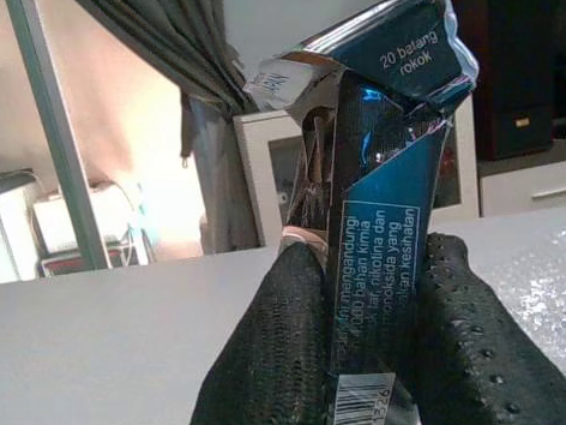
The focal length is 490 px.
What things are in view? In view are a cigarette pack, black gripper fingers, a white tabletop, a grey curtain, a white cabinet with glass panels, and a dark piece of furniture.
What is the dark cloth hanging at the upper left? It is a grey curtain.
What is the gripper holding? The gripper is holding a crumpled, open cigarette pack.
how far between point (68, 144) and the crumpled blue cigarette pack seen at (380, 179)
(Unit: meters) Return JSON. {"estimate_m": 1.571}
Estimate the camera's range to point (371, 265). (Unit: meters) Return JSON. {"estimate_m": 0.075}
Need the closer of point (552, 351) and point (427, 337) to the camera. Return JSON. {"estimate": "point (427, 337)"}
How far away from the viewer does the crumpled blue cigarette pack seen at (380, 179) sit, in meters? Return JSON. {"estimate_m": 0.075}
